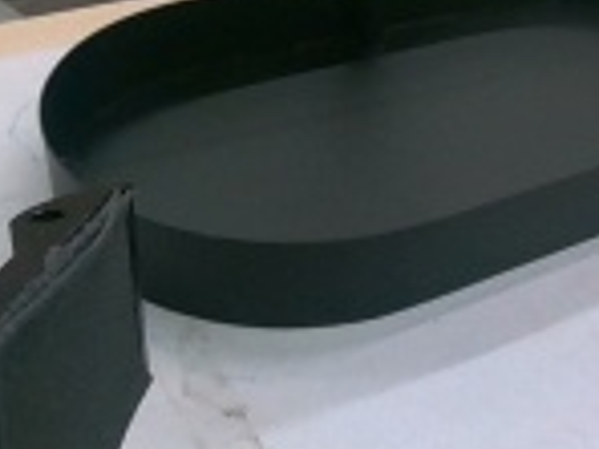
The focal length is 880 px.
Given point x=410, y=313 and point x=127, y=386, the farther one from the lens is point x=410, y=313.
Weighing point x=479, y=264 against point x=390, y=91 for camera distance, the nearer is point x=479, y=264.
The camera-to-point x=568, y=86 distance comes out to 35.2 centimeters.
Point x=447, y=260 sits 24.3 centimeters from the camera.
